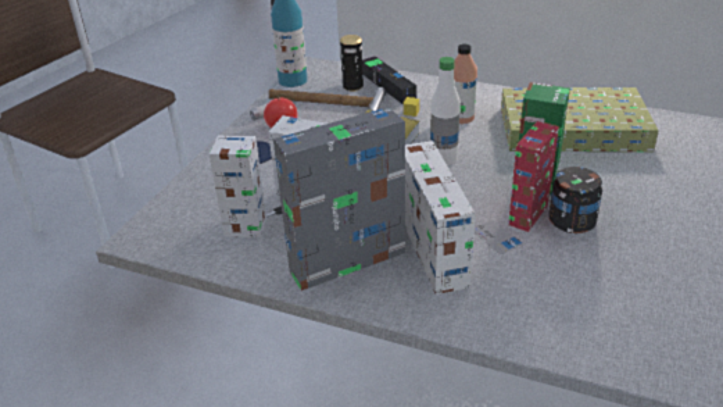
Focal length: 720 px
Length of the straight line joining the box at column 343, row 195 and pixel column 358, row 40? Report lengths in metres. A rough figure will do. 0.7 m
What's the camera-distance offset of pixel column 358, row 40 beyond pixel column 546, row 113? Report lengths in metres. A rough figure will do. 0.4 m
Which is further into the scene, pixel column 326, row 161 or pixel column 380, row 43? pixel column 380, row 43
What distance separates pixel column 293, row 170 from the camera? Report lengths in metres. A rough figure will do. 1.1 m
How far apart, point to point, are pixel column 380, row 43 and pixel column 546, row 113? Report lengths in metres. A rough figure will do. 0.9 m
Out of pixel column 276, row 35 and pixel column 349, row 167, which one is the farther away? pixel column 276, row 35
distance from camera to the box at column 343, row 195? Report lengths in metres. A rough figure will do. 1.2 m
